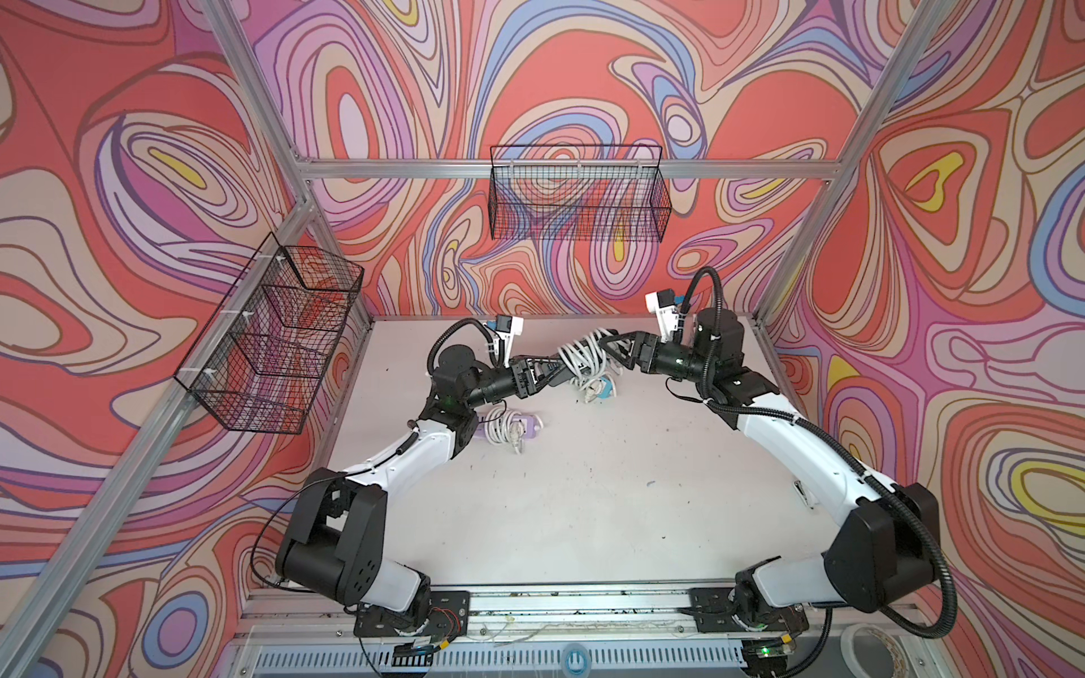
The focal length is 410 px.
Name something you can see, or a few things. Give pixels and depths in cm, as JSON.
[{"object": "aluminium base rail", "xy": [605, 633], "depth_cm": 73.8}, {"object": "aluminium frame", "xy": [106, 516], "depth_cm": 49.8}]
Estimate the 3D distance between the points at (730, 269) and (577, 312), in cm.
44.4
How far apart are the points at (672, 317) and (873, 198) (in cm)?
53.2
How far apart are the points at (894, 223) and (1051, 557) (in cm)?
57.2
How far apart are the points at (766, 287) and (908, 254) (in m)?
0.438
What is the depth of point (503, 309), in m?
1.243
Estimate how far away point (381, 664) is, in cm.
70.0
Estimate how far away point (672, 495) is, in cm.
89.1
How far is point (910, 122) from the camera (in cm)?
76.4
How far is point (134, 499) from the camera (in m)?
0.529
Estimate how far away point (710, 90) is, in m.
0.824
